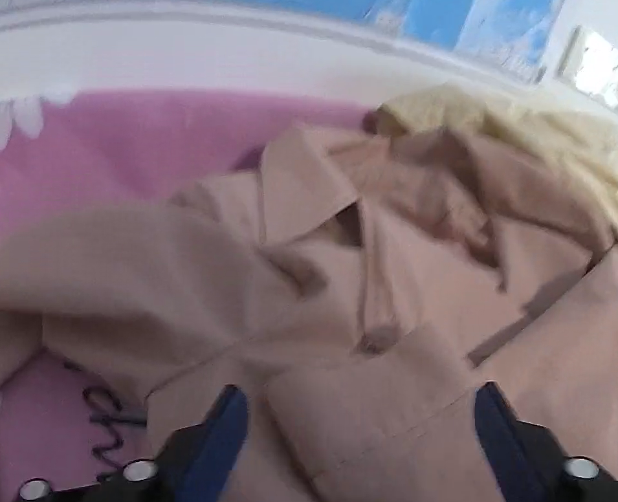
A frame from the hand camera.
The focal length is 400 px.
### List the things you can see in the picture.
collared garment, patterned sheet, pale yellow cloth, gripper fingers

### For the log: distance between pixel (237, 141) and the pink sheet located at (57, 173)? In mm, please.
Approximately 185 mm.

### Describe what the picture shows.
A pinkish-tan collared garment lies crumpled on a pink-purple sheet next to a pale yellow cloth, with two dark gripper fingers at the bottom edge.

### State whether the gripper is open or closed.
The gripper is open, with a wide gap between its two fingers.

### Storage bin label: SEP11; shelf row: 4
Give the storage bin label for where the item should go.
SEP11

